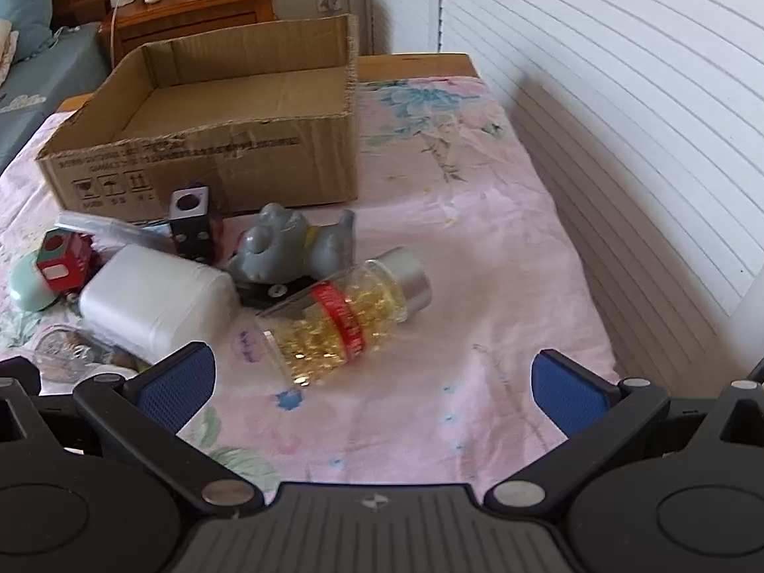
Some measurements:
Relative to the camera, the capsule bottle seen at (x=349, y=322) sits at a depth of 9.7in.
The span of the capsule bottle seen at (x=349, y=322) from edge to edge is 1.8in.
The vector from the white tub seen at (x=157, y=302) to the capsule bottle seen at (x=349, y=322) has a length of 4.3in.
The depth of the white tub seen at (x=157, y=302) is 10.0in.
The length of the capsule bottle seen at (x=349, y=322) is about 3.7in.
